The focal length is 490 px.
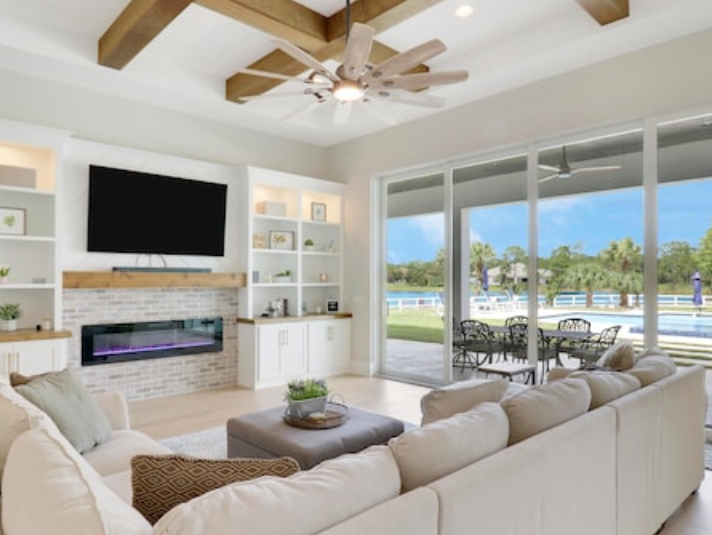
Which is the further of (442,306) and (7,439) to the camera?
(442,306)

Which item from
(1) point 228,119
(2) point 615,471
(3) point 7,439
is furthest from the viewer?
(1) point 228,119

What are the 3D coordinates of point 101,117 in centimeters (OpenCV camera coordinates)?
(-274, -160, 520)

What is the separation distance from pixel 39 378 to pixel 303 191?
472cm

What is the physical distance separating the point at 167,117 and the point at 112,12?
168 centimetres

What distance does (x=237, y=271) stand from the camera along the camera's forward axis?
242 inches

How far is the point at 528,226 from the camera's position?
5.45 metres

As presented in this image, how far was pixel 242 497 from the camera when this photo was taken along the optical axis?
1.06m

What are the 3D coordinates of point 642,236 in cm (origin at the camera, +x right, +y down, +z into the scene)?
(262, -28, 469)

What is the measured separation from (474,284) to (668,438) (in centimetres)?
347

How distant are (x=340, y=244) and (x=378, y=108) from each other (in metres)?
2.04

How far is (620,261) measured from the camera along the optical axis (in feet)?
15.9

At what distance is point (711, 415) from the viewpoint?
433 centimetres

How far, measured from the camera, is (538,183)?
5407 millimetres

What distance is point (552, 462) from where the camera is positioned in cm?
170

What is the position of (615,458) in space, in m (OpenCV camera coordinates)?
(1.08, 0.80, 2.09)

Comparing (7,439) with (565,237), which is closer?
(7,439)

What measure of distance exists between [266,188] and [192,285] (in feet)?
6.00

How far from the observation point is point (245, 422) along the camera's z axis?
3.03m

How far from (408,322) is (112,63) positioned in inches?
179

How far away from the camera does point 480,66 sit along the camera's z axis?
4.94 m

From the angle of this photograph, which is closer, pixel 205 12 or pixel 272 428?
pixel 272 428

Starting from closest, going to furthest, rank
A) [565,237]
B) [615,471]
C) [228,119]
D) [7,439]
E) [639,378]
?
[7,439] → [615,471] → [639,378] → [565,237] → [228,119]
